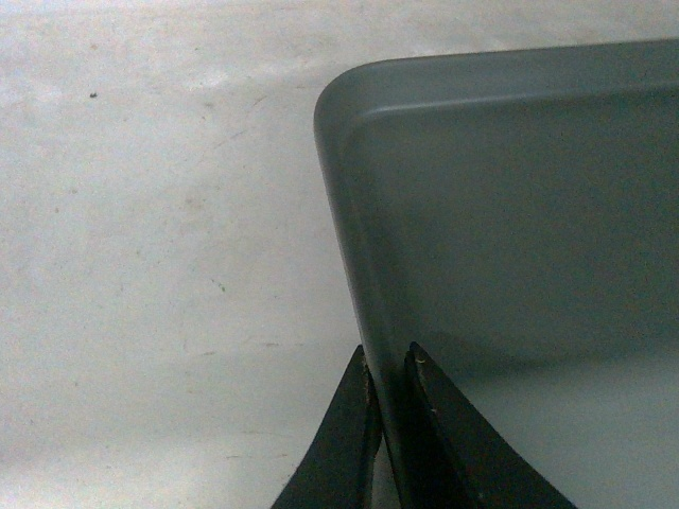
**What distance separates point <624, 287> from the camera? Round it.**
Looks like 12cm.

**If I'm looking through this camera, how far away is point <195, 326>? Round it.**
The depth is 12cm.

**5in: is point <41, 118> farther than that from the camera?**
yes

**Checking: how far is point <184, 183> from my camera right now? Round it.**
15cm.

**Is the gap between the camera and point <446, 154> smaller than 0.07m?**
no

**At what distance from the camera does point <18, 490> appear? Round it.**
It's roughly 9cm from the lens.

